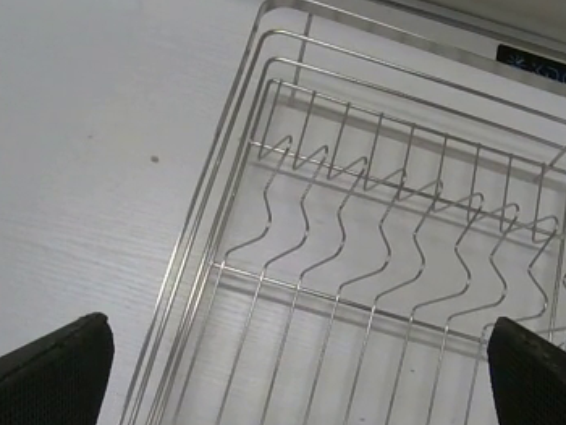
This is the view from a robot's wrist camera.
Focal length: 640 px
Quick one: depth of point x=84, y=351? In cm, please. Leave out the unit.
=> 13.3
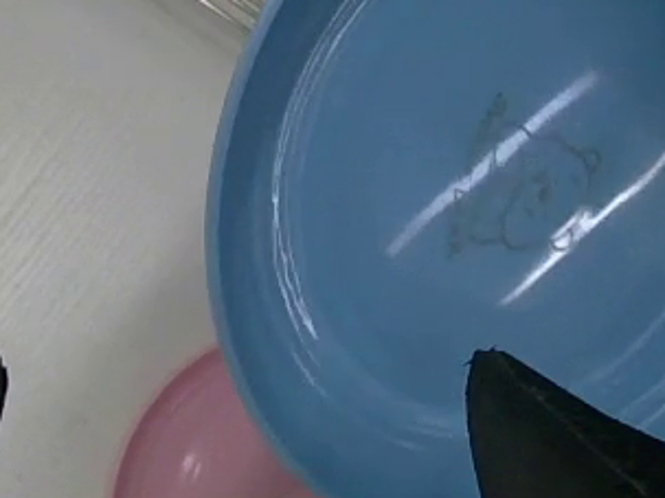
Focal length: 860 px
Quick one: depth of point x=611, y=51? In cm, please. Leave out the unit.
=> 24.0
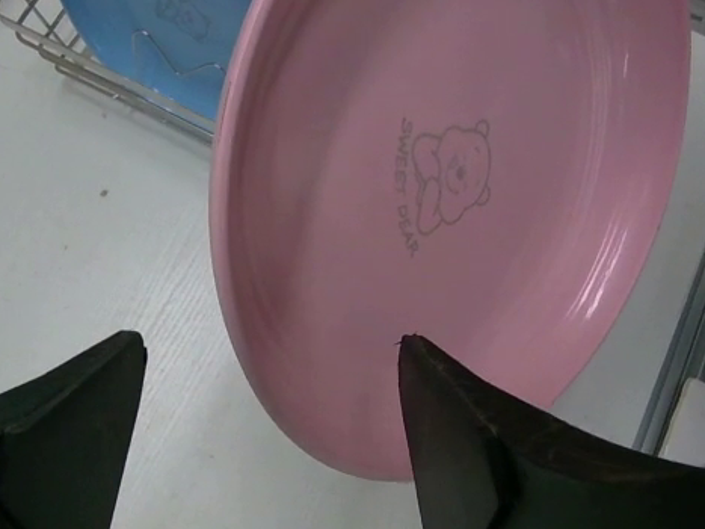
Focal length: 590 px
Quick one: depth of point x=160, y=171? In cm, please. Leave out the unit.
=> 49.6
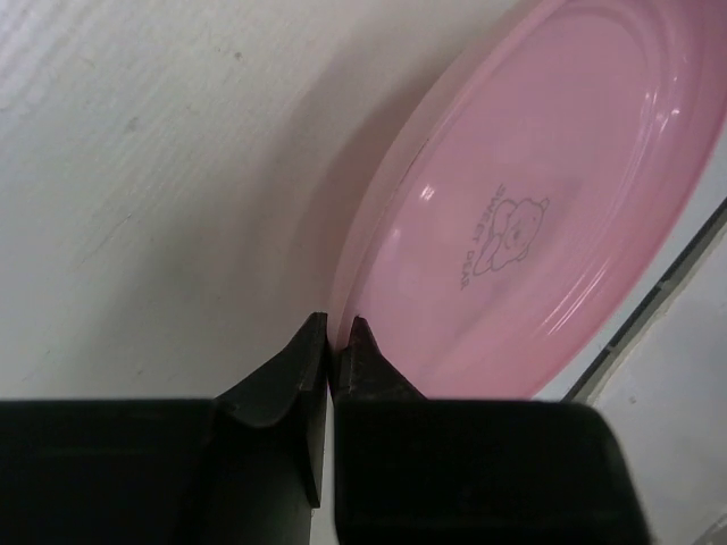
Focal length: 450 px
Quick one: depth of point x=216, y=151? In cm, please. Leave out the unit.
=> 15.5
